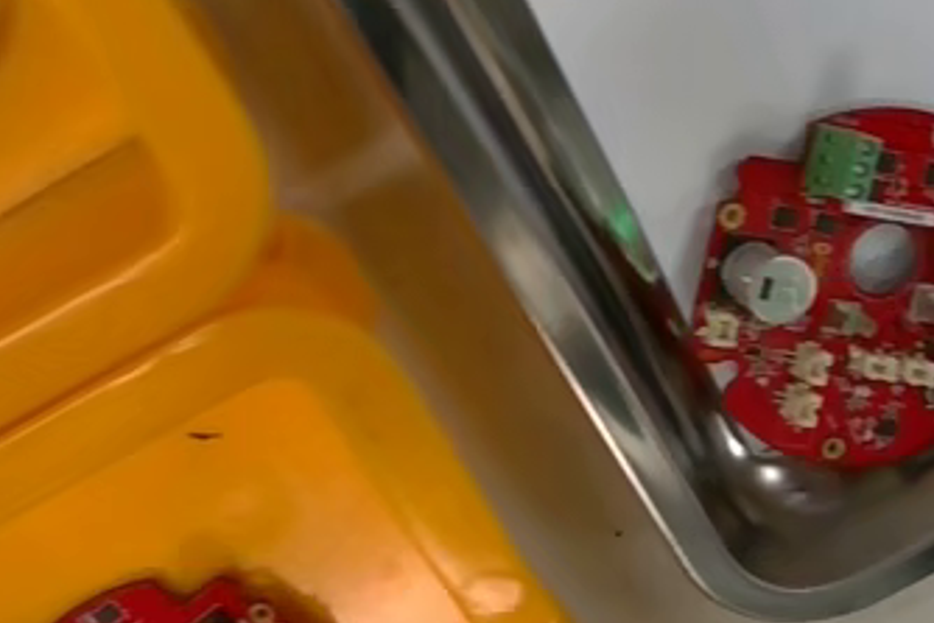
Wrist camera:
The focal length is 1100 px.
The round red circuit board at (865, 364) is the target; the vertical direction the green terminal block at (834, 160) needs to travel in the image is down.
For the round red circuit board at (865, 364) to be centred across the width of the image, it must move to the left.
In order to be centred horizontally, the green terminal block at (834, 160) would have to be shifted to the left.
